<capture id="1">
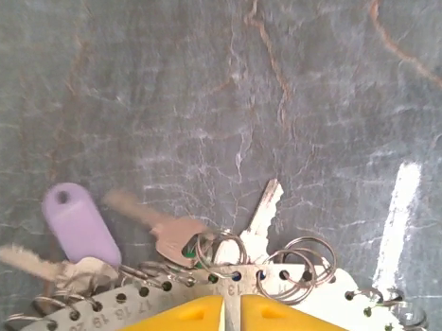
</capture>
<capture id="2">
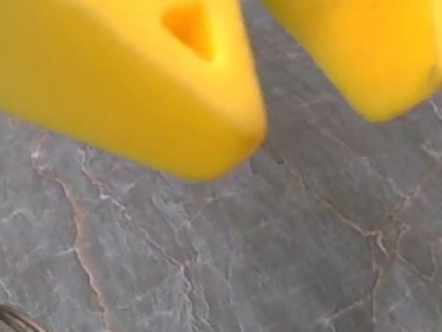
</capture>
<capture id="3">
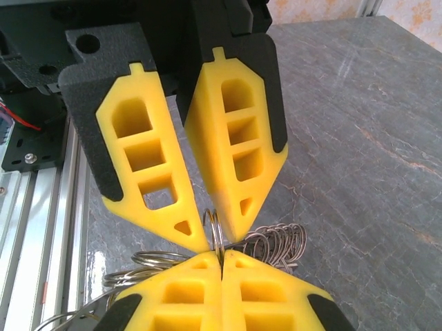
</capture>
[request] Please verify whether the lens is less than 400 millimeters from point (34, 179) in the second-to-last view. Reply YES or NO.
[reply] YES.
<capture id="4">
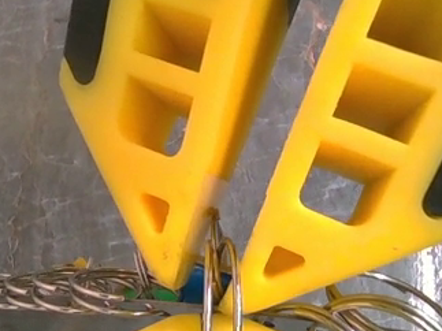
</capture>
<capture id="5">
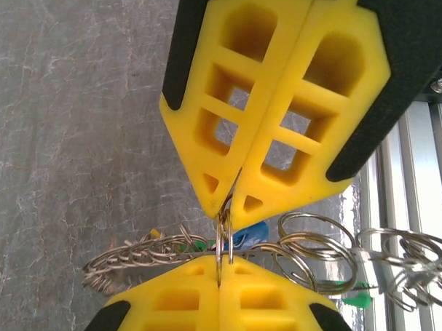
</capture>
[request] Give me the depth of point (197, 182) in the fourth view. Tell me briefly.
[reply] I'd say 79 millimeters.
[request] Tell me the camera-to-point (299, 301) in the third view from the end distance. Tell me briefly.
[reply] I'd say 61 millimeters.
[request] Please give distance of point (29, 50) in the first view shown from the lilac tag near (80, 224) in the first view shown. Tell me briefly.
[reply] Estimated: 99 millimeters.
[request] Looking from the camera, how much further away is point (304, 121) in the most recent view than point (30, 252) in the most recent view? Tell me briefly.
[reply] by 45 millimeters
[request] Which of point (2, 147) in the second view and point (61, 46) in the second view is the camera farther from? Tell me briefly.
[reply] Looks like point (2, 147) in the second view.
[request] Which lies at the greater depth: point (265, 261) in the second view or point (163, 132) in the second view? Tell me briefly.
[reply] Point (265, 261) in the second view lies farther out.
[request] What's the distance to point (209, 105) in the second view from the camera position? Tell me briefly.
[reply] Depth: 65 millimeters.
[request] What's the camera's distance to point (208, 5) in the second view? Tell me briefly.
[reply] It's roughly 65 millimeters from the lens.
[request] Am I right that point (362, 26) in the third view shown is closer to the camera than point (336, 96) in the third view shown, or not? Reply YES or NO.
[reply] NO.
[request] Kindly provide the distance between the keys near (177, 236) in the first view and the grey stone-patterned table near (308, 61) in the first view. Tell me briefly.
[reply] Straight line: 110 millimeters.
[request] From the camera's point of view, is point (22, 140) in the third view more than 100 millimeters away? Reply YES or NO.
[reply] YES.
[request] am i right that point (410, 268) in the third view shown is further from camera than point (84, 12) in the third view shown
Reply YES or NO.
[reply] YES.
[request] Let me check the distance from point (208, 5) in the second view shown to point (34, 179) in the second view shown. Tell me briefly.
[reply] Roughly 243 millimeters in a straight line.
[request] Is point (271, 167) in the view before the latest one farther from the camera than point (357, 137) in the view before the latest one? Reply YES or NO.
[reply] YES.
